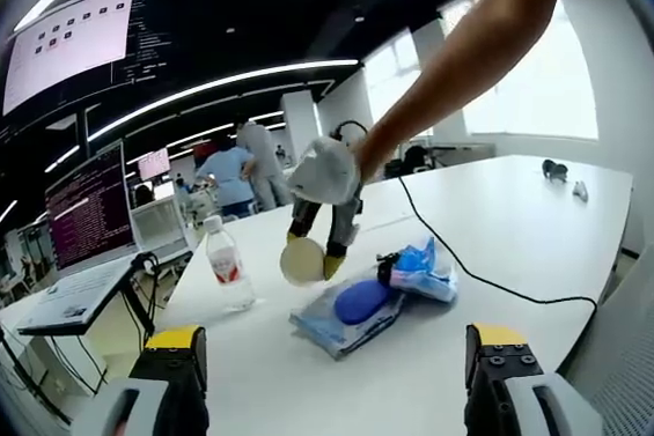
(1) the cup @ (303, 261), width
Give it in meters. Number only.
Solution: 0.065
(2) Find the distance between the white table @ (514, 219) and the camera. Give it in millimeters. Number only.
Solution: 522
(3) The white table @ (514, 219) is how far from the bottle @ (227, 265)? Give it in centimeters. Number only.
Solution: 68.8
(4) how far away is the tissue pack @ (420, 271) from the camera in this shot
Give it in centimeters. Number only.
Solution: 33.1
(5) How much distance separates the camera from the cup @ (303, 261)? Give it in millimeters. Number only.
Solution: 353
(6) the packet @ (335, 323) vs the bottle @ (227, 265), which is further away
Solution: bottle
